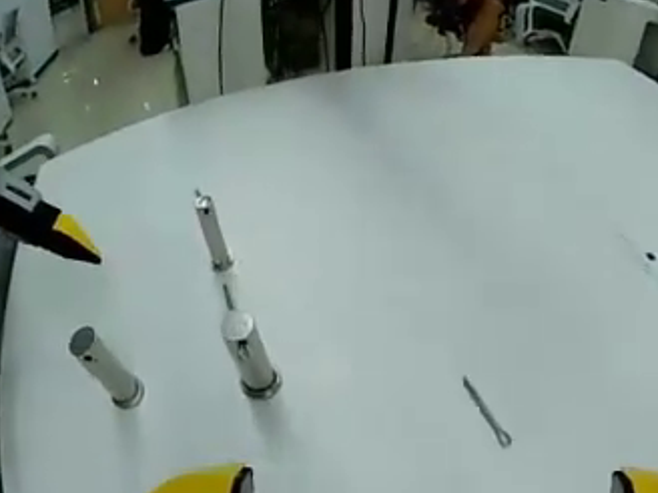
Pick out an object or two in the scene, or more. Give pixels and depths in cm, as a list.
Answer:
- loose cotter pin (484, 409): 23.6 cm

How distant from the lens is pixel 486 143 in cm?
45.7

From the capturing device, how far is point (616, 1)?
2224mm

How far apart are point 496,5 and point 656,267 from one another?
1987mm

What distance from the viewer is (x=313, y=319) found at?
11.60 inches

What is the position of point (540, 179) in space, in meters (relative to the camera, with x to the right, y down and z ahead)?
(0.220, -0.076, 0.407)

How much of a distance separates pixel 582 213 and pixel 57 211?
1.529ft

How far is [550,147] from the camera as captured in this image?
1.497 ft

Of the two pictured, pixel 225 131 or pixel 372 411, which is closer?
pixel 372 411

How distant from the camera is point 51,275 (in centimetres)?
34.4

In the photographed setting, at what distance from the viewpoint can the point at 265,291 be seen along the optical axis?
31.5 centimetres

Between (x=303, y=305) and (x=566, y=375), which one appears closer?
(x=566, y=375)

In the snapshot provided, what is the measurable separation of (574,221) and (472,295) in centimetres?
15.3

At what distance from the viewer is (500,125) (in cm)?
49.1

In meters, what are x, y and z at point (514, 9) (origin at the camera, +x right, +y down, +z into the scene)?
(0.905, -1.296, 1.851)

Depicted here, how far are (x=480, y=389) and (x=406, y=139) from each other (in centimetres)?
30.2

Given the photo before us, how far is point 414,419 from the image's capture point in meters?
0.237

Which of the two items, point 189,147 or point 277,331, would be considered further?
point 189,147
